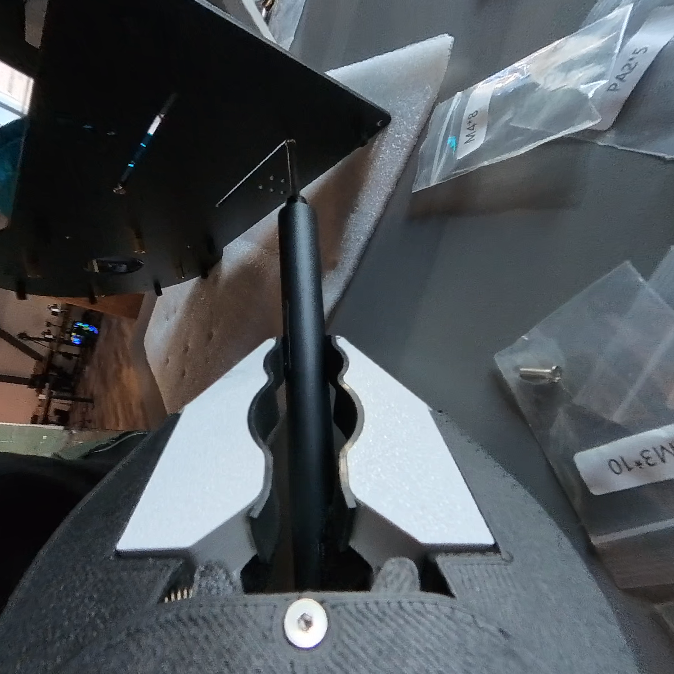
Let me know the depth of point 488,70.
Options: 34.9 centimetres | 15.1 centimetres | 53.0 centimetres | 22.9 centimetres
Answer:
15.1 centimetres
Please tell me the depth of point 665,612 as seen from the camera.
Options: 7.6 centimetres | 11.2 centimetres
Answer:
7.6 centimetres
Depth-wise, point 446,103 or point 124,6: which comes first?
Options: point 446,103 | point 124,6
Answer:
point 124,6
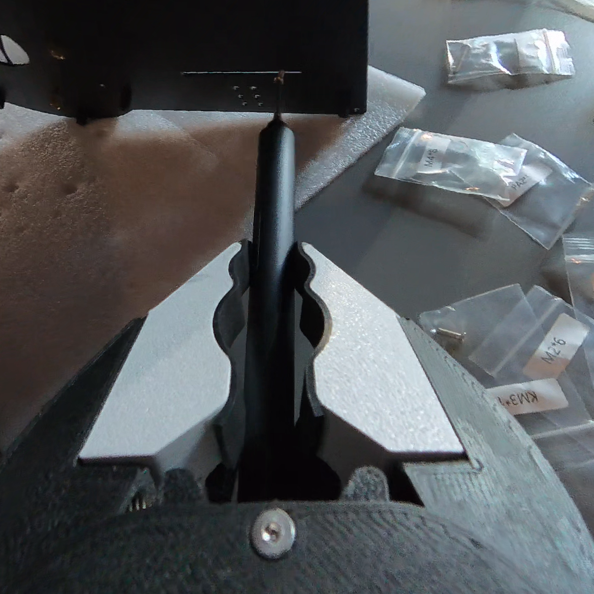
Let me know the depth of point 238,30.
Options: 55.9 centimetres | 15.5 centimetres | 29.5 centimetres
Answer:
15.5 centimetres
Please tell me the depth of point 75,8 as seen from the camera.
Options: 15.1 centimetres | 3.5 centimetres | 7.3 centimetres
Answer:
15.1 centimetres
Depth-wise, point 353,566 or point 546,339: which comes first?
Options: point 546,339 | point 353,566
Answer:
point 353,566
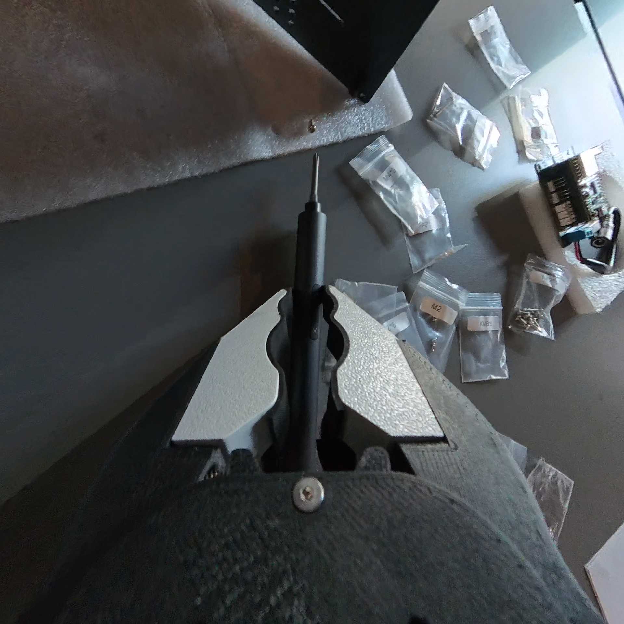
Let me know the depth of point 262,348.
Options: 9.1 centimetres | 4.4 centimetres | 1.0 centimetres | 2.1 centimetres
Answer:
9.1 centimetres
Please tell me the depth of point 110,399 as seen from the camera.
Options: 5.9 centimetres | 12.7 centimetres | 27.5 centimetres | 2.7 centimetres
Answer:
12.7 centimetres
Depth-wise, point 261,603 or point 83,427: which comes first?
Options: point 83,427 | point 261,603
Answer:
point 261,603
